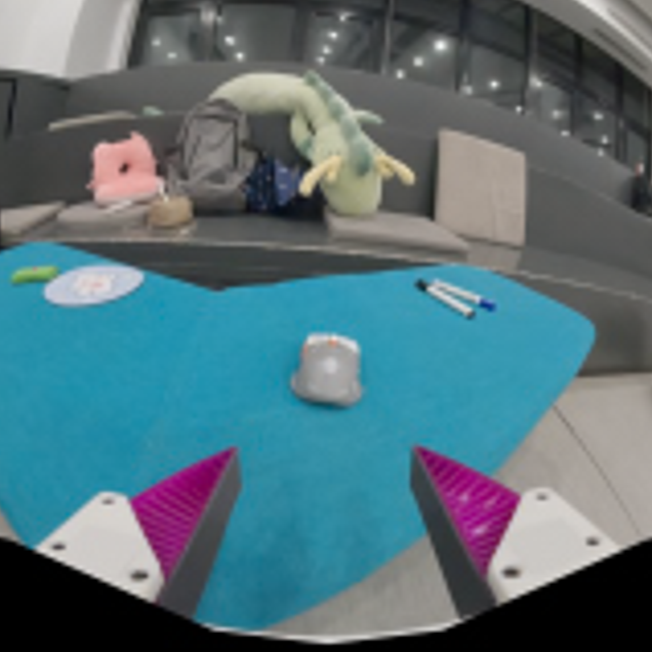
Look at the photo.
Looking through the camera, the point at [613, 444] is about 88.2 cm away.
Looking through the camera, the teal desk mat at [116, 395] is about 30.9 cm away.
Looking through the camera, the point at [432, 157] is about 138.0 cm away.
Looking through the camera, the small grey mouse at [330, 367] is about 34.2 cm away.
Looking through the camera, the round white disc at [92, 284] is about 53.7 cm away.
